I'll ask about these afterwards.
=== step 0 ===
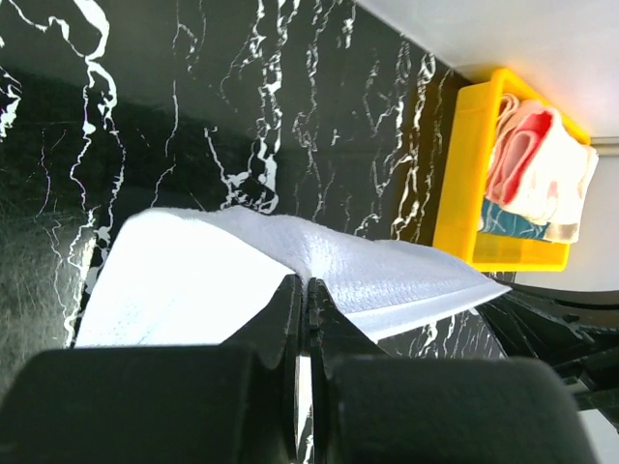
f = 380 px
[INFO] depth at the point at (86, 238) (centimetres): 25.0
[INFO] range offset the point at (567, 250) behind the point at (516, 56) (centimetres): 26.1
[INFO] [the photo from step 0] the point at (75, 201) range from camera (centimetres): 24.3
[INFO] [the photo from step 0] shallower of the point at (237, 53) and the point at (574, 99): point at (237, 53)
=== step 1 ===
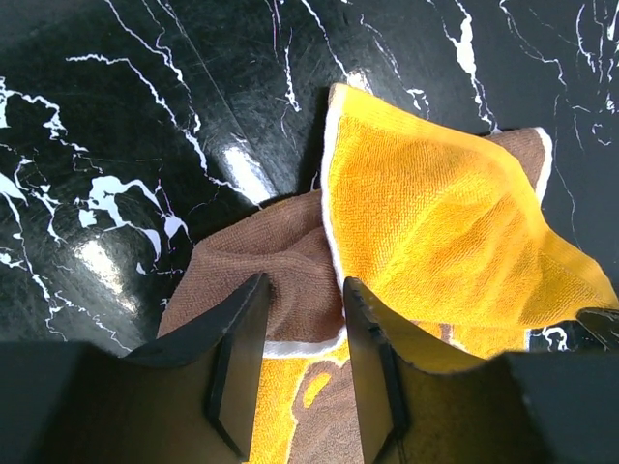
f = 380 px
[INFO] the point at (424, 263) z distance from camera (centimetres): 20.2
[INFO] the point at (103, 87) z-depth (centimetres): 14.7
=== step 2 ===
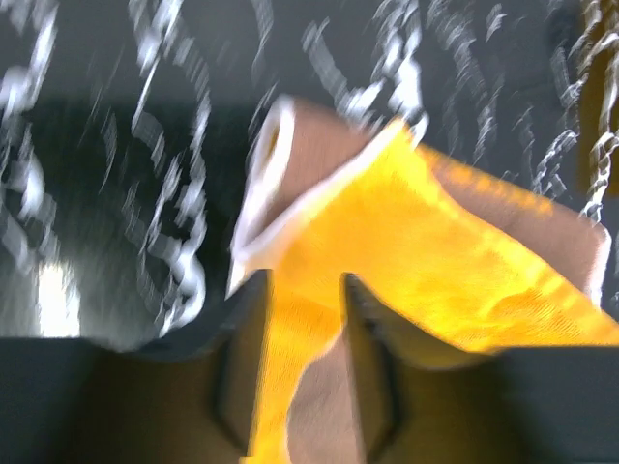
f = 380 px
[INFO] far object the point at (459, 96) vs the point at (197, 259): point at (459, 96)
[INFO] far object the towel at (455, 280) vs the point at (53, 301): towel at (455, 280)
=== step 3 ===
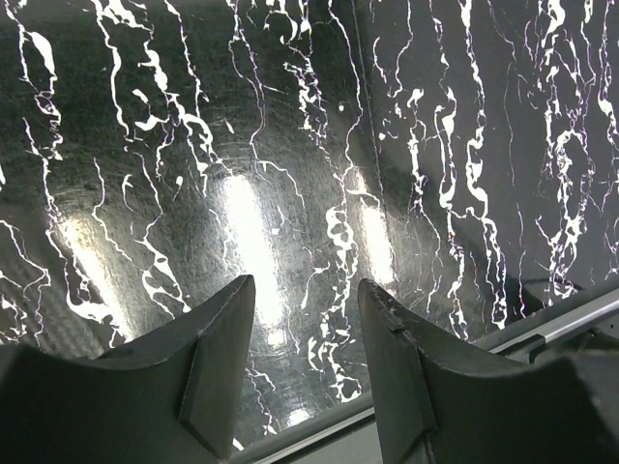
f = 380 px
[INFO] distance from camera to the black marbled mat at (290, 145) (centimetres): 32.9
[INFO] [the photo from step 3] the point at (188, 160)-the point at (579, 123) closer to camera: point at (188, 160)
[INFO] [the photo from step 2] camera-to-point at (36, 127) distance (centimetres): 15.6
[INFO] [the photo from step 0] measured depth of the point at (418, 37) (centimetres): 41.7
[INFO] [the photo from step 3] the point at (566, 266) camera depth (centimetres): 48.7
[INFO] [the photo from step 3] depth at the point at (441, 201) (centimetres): 39.7
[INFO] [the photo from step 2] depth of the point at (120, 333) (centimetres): 17.5
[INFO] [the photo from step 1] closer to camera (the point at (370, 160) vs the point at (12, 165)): point at (12, 165)
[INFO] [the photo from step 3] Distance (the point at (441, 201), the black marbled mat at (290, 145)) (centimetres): 17.5
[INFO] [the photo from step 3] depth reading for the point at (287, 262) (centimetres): 34.5
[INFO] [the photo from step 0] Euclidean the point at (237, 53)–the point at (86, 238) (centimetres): 17.8
